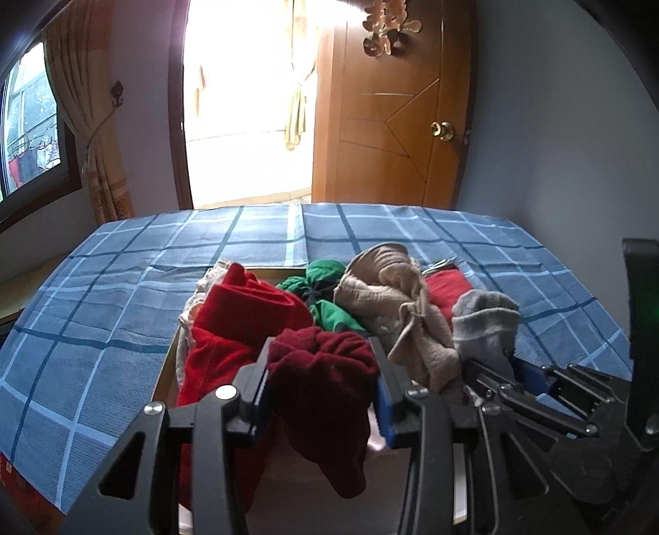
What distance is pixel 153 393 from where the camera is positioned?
140mm

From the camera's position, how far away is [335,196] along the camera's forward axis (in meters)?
1.282

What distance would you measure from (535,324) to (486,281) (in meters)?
0.104

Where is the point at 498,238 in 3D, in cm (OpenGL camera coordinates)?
(39.9, 9.7, -46.2)

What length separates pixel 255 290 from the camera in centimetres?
14.2

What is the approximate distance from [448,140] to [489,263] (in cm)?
50.7

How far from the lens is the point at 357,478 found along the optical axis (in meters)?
0.094

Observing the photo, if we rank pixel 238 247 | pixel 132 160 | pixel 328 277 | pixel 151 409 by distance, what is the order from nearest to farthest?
pixel 151 409
pixel 328 277
pixel 238 247
pixel 132 160

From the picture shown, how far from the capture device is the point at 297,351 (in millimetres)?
99

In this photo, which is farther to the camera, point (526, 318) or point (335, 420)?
point (526, 318)

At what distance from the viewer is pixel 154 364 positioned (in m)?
0.188

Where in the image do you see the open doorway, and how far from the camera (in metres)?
(247,106), 1.965 metres

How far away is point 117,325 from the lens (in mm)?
216

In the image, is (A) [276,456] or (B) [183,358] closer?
(A) [276,456]

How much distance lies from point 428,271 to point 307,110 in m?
2.727

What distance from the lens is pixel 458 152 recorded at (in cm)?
62.6

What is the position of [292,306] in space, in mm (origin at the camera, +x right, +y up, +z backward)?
(-17, -14, -142)

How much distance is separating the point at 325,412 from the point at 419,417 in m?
0.036
